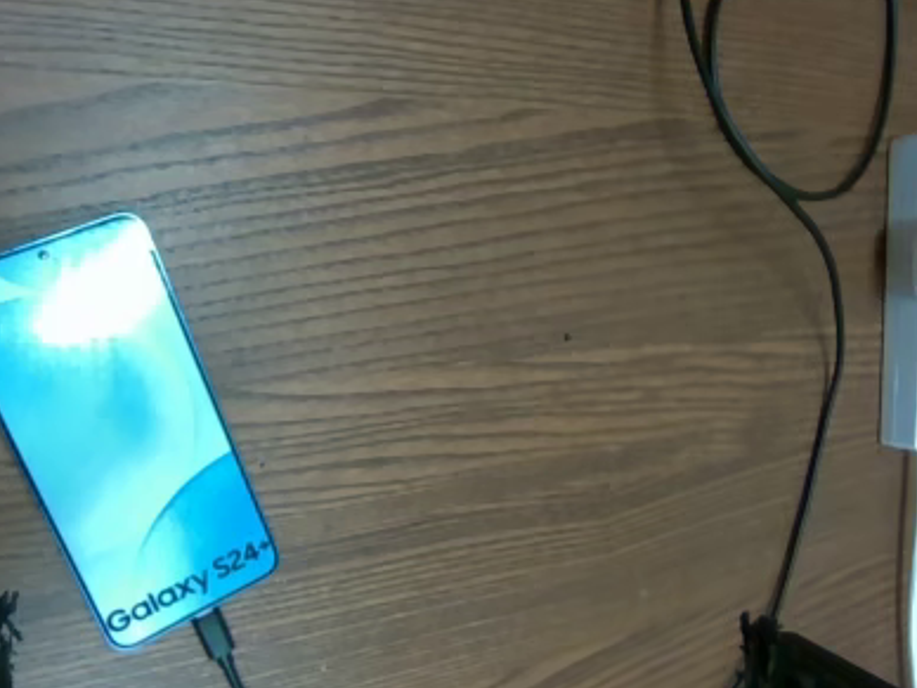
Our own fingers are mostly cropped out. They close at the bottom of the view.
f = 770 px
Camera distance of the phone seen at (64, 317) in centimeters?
27.9 centimeters.
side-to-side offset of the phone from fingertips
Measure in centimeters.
Left: 11.6 centimeters.
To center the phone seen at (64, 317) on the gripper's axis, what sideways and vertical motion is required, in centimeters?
Left: 11.6 centimeters / down: 2.7 centimeters.
